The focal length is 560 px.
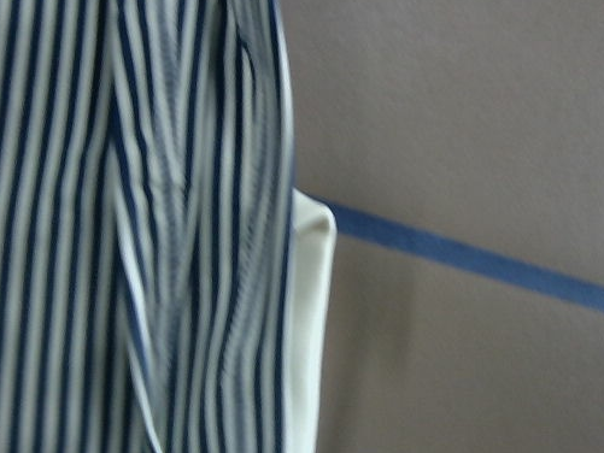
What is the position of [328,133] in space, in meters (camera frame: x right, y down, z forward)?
(0.010, -0.034, 0.201)

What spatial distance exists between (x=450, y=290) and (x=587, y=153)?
8.5cm

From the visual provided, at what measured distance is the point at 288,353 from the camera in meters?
0.190

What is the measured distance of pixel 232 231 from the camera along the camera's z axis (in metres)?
0.185

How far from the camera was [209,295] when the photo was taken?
0.602 feet

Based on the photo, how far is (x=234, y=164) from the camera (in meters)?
0.186

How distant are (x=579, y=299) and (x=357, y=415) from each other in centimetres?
10.5

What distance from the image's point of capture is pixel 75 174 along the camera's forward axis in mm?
177

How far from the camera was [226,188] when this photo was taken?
0.608ft

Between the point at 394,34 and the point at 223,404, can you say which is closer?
the point at 223,404

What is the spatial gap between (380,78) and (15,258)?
13.8 cm

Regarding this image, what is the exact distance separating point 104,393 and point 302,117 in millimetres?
112

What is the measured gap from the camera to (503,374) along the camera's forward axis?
0.220 metres

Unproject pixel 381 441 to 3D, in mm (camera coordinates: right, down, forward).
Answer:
(29, 79, 206)

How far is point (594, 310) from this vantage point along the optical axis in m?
0.230

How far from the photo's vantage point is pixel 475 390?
217 mm

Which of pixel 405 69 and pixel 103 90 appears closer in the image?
pixel 103 90

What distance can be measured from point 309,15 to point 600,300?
0.547ft

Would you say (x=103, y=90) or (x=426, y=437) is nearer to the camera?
(x=103, y=90)

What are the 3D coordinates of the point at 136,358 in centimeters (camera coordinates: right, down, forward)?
(-5.2, 4.2, 17.9)

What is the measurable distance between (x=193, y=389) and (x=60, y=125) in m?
0.094
